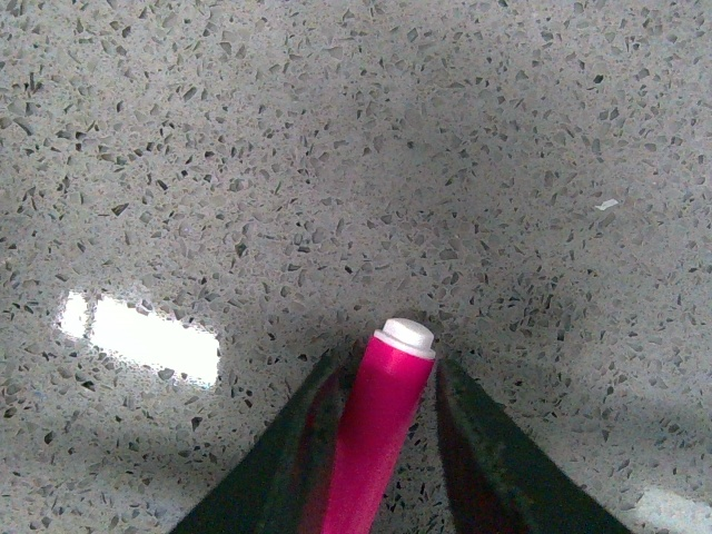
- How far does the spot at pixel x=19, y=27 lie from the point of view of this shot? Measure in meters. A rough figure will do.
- Roughly 0.09 m
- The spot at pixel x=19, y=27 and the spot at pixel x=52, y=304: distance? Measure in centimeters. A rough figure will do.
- Roughly 6 cm
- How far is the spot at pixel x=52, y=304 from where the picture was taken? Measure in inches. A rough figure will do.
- Roughly 4 in
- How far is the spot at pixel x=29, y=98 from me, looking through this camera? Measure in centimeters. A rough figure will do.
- Roughly 9 cm
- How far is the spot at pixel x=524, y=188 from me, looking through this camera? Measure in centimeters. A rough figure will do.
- Roughly 11 cm
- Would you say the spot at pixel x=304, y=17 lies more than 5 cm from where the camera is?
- Yes
